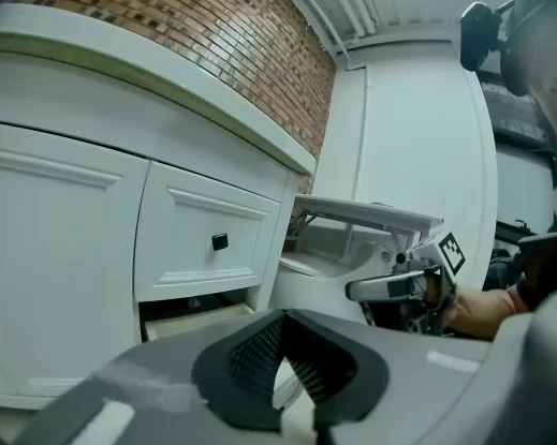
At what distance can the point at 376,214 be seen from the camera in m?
0.567

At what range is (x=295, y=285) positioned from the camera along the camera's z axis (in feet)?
2.296

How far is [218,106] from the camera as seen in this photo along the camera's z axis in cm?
20.5

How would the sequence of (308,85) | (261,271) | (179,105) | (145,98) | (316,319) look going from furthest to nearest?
1. (308,85)
2. (261,271)
3. (179,105)
4. (145,98)
5. (316,319)

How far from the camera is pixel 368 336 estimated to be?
6.1 cm

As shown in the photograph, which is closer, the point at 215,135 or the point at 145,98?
the point at 145,98

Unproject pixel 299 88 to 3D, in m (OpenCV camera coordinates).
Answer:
(0.158, -0.976, 0.981)

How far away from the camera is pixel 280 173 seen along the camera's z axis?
38.9cm

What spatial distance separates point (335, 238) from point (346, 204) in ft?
2.012

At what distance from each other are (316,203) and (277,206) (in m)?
0.323

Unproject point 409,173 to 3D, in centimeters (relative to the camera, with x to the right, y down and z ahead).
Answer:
(90.3, -34.4, 92.4)

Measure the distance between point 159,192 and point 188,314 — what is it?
0.901 ft

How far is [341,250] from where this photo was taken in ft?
3.652

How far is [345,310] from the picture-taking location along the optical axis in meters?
0.601

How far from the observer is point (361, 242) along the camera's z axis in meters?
1.044

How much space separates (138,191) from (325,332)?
0.262 m

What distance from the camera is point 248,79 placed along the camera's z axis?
27.29 inches

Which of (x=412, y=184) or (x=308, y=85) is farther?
(x=308, y=85)

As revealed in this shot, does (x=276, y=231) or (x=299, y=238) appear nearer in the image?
(x=276, y=231)

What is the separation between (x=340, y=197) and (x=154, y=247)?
3.921ft

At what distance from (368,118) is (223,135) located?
4.539 feet

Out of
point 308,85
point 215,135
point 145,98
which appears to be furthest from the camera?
point 308,85

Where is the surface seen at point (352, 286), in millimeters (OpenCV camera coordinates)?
(94, 81, 187)
